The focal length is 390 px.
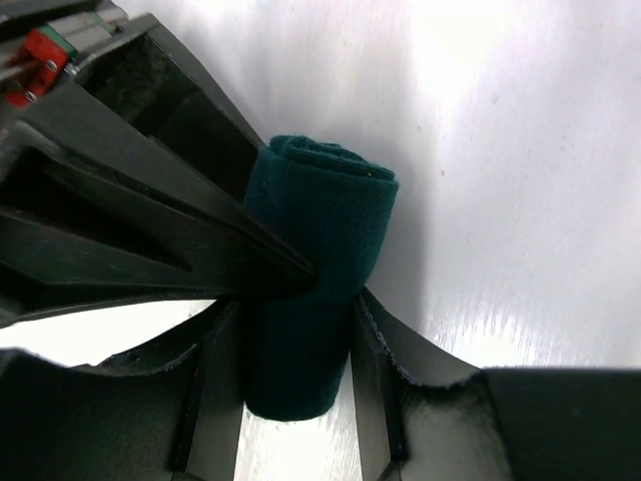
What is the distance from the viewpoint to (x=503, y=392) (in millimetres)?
32

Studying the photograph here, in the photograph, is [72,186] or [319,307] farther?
[319,307]

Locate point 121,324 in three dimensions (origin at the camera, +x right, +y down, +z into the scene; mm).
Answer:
(-90, 37, 177)

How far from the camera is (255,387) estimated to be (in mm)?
124

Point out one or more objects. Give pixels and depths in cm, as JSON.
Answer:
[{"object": "white counter", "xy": [521, 150], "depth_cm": 14.1}, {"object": "rolled dark-teal fabric sock", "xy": [321, 272], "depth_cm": 11.8}]

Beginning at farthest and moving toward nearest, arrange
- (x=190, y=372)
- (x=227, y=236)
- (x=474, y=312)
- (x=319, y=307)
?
(x=474, y=312)
(x=319, y=307)
(x=227, y=236)
(x=190, y=372)

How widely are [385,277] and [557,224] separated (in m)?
0.06

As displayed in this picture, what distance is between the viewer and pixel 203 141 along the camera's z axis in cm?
13.6

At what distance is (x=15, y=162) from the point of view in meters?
0.08

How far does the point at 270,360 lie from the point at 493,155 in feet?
0.35

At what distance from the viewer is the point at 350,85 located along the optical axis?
6.06 inches

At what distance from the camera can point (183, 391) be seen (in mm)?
66

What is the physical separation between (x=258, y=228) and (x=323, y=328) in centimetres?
3.8

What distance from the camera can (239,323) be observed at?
110 millimetres

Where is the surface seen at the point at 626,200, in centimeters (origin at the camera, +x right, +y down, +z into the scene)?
(10.6, -1.5, 13.4)

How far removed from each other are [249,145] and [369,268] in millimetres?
60

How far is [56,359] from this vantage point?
0.18m

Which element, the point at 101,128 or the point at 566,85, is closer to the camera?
the point at 101,128
